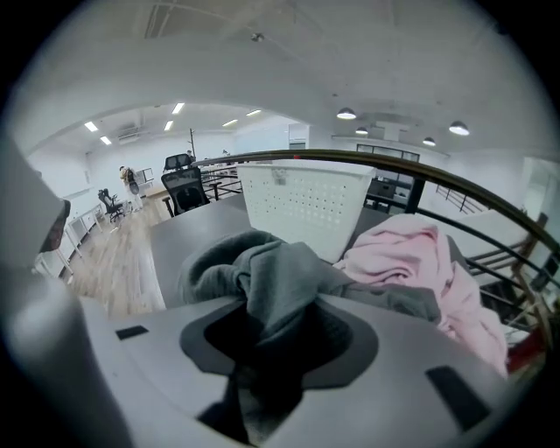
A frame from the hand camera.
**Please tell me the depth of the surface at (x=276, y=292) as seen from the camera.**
About 0.09 m

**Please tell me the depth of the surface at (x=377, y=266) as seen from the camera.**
About 0.16 m

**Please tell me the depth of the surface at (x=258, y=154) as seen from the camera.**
About 1.03 m

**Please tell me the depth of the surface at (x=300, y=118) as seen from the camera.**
About 3.51 m

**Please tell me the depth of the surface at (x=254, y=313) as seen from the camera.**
About 0.08 m

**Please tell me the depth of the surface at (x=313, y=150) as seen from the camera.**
About 0.75 m

